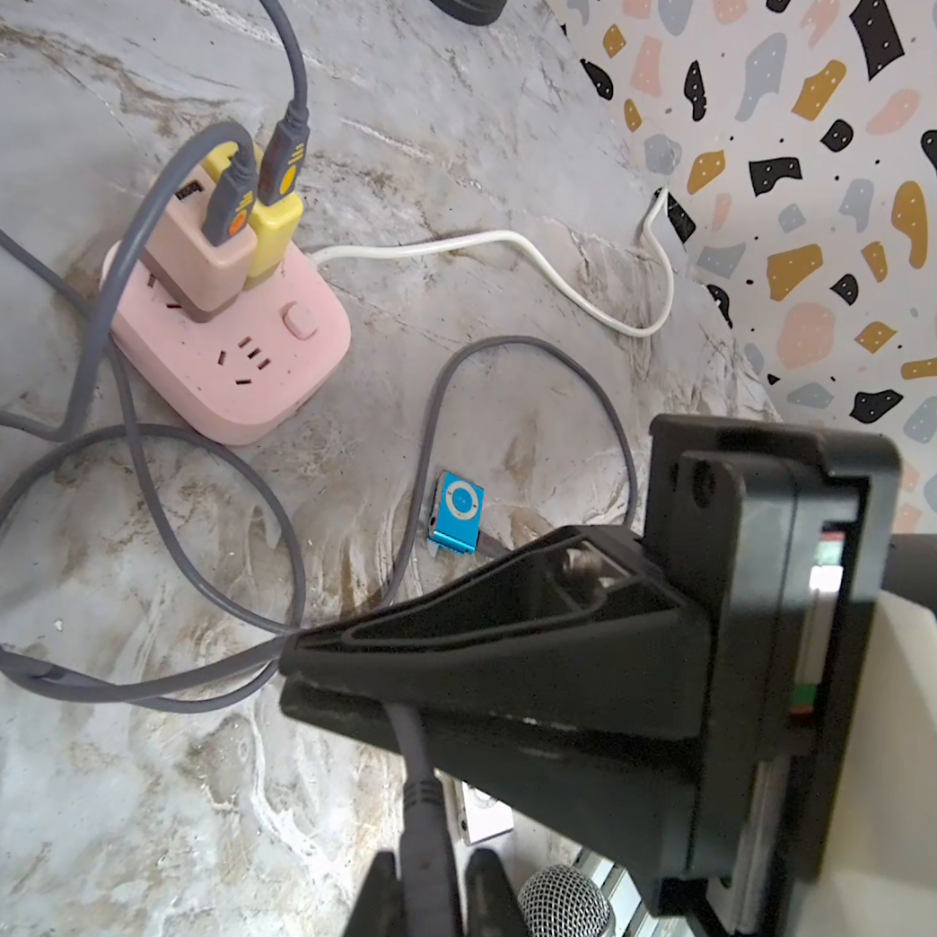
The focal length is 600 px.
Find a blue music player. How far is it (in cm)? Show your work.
Pixel: (456, 511)
Edges: (452, 549), (463, 478)
Size in pixels = sqrt((463 - 452)^2 + (549 - 478)^2) = 72 px
True size: about 4.1 cm
Depth = focal length * true size / size in pixels = 600 * 4.1 / 72 = 34.2 cm
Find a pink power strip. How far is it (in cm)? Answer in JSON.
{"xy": [254, 369], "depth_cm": 28.7}
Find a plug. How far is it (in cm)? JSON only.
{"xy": [432, 911], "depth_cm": 8.3}
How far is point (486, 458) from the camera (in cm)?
38.7
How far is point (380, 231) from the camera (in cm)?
38.5
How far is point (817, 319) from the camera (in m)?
0.581
